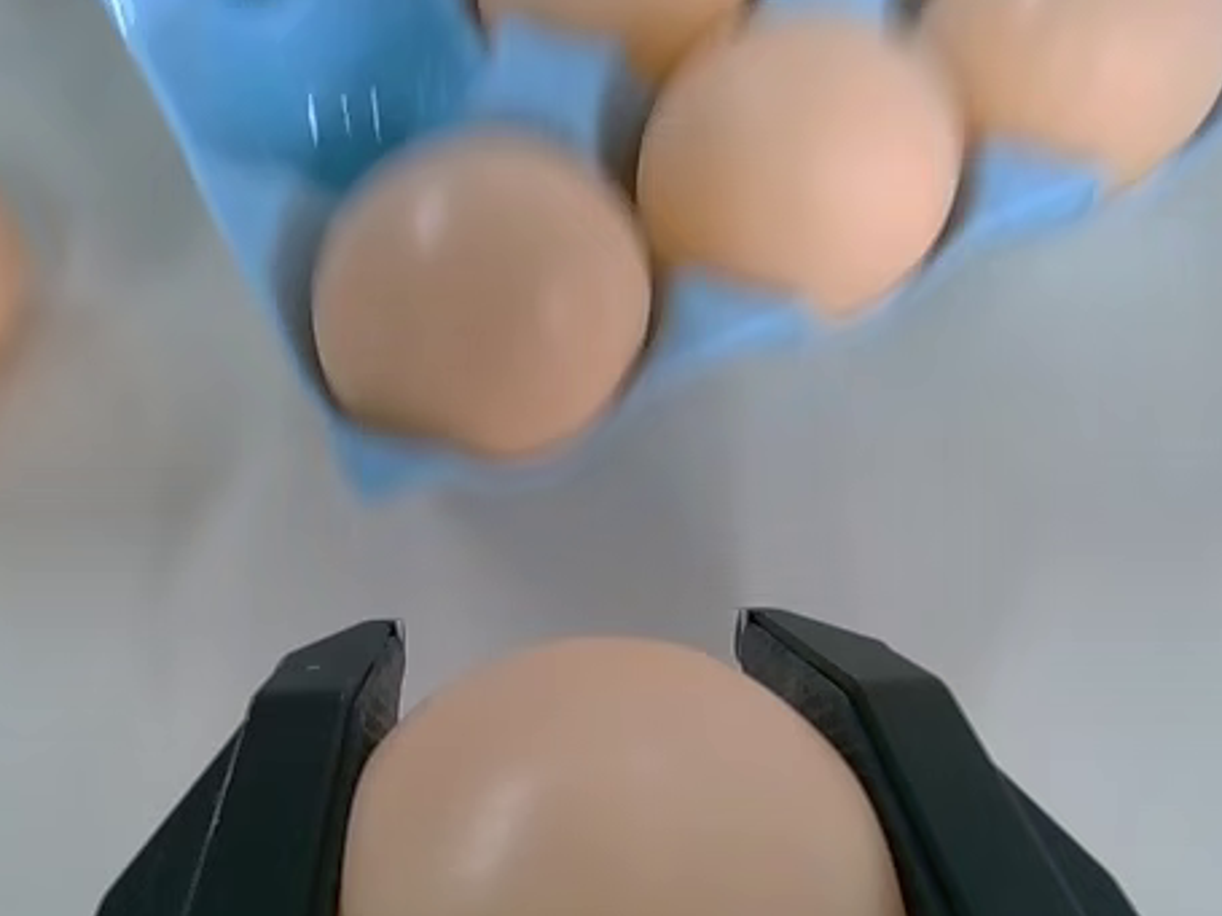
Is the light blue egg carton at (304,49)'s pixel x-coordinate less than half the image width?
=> yes
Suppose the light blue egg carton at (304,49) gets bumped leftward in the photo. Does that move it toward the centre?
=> no
